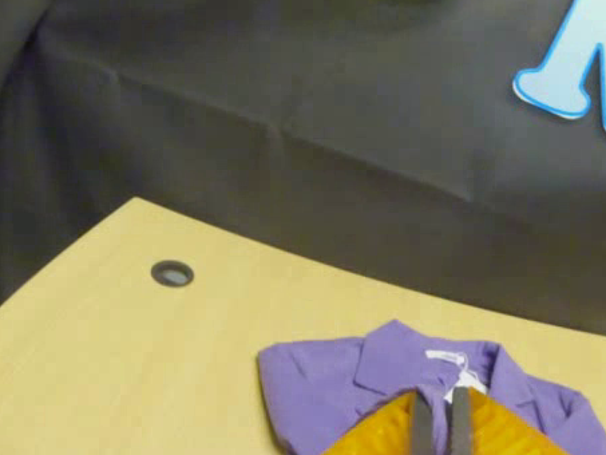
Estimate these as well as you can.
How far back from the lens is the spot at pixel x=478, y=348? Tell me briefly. The depth of the spot at pixel x=478, y=348 is 557 millimetres.
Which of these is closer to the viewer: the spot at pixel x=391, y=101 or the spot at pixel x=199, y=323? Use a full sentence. Comparing how far the spot at pixel x=391, y=101 and the spot at pixel x=199, y=323 are from the camera, the nearer is the spot at pixel x=199, y=323.
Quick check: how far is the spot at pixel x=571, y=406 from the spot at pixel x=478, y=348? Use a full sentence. The actual distance between the spot at pixel x=571, y=406 and the spot at pixel x=478, y=348 is close to 169 millimetres.
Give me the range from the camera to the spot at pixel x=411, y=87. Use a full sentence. In camera coordinates, the spot at pixel x=411, y=87 has a depth of 609 millimetres.
